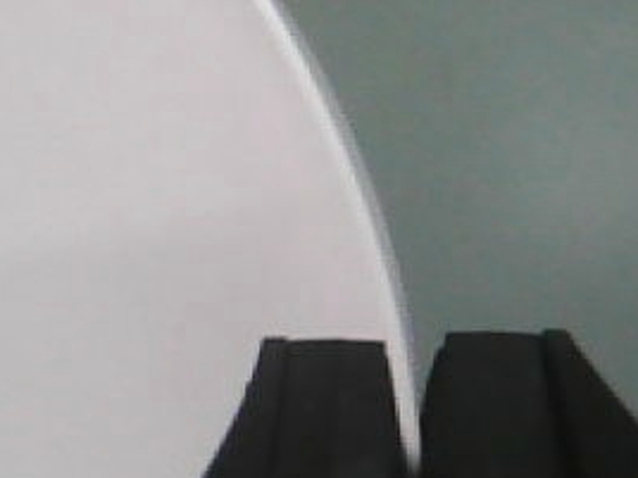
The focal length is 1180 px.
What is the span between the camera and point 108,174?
0.514ft

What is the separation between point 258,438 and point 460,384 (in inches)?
0.76

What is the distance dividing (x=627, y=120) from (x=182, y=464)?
149.8 cm

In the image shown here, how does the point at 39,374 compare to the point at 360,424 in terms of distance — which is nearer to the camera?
the point at 360,424

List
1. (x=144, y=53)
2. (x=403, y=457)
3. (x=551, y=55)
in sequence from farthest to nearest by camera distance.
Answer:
1. (x=551, y=55)
2. (x=144, y=53)
3. (x=403, y=457)

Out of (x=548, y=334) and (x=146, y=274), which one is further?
(x=146, y=274)

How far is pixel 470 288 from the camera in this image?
145.8 cm

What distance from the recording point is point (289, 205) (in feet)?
0.474

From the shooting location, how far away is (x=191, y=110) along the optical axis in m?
0.150

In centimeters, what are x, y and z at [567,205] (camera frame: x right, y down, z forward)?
(32.2, -4.2, 150.8)

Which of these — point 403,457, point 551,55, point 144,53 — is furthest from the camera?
point 551,55

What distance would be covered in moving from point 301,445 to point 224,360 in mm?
58

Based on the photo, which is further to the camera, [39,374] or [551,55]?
[551,55]

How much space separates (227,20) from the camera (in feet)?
0.478

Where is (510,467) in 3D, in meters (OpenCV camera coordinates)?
(0.015, 0.018, 0.094)

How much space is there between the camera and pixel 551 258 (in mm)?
1465

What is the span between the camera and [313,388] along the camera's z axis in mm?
104

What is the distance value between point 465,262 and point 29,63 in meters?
1.344

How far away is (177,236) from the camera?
0.505 ft

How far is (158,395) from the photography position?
0.518 feet

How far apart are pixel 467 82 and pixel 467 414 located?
1.598 meters

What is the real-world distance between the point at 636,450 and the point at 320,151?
0.198 ft

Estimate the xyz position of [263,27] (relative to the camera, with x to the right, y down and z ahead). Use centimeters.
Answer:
(-0.7, -2.6, 14.4)
